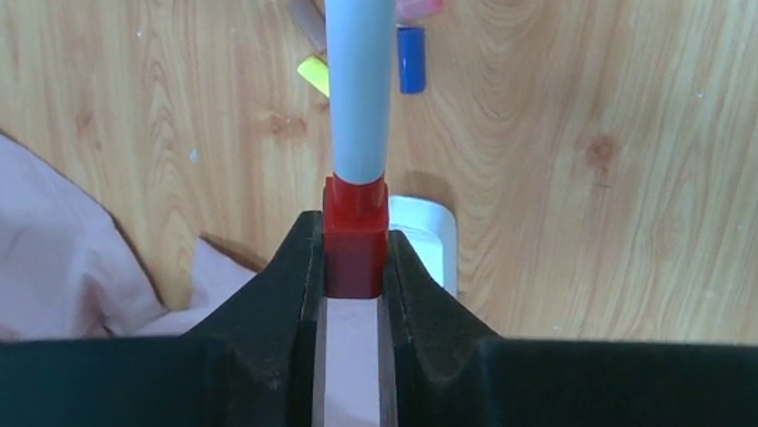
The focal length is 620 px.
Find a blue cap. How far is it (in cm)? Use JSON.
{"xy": [411, 34], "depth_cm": 28.4}
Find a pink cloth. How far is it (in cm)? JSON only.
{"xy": [22, 271], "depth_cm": 53.1}
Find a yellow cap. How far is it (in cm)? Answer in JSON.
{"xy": [310, 70], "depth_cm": 31.6}
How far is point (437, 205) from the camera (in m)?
0.289
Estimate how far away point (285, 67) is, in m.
0.334
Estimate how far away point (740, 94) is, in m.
0.230
